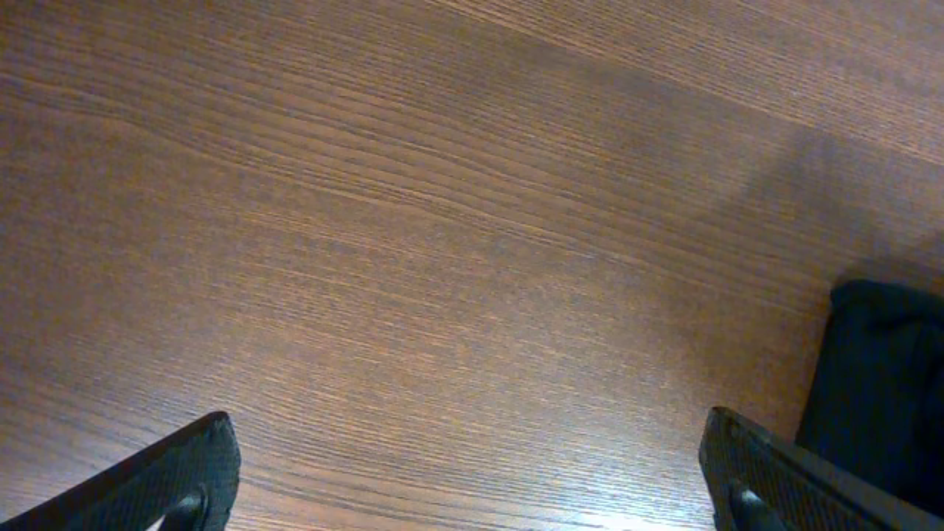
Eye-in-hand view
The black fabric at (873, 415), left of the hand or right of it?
right
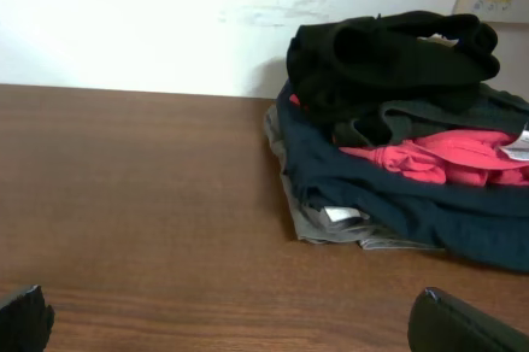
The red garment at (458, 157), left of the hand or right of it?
right
